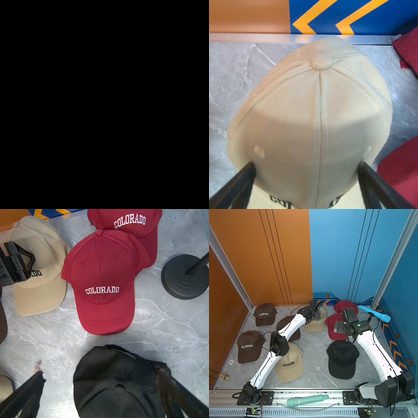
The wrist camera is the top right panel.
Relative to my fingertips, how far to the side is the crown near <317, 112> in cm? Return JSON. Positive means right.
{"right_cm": 0.7}
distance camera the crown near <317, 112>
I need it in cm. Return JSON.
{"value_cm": 7.9}
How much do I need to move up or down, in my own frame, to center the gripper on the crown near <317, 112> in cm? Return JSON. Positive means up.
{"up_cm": 4.7}
